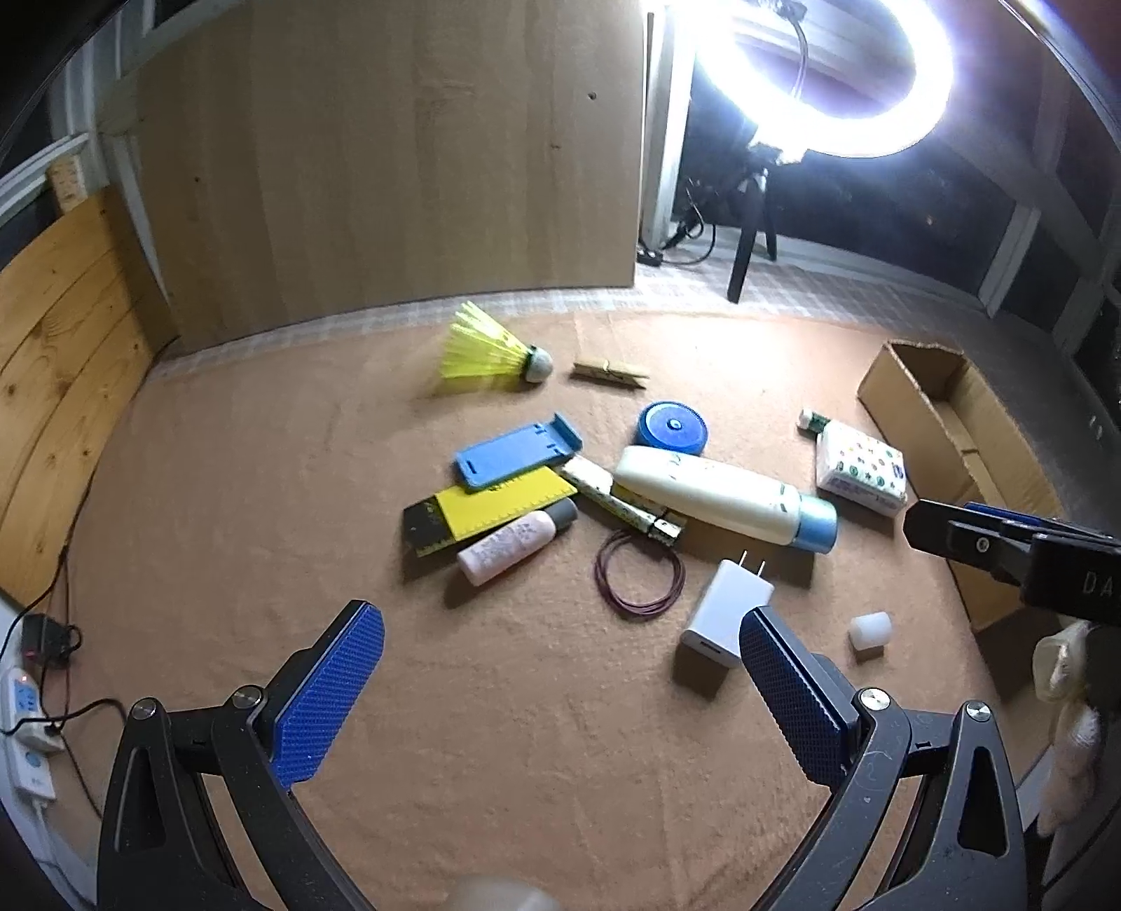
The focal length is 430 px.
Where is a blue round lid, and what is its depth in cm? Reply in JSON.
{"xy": [667, 425], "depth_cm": 28.9}
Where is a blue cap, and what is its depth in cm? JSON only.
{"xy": [815, 536], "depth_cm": 22.5}
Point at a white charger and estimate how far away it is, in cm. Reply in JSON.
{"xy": [733, 593], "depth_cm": 20.9}
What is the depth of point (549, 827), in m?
0.156
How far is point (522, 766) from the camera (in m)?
0.175
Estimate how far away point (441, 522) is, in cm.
24.4
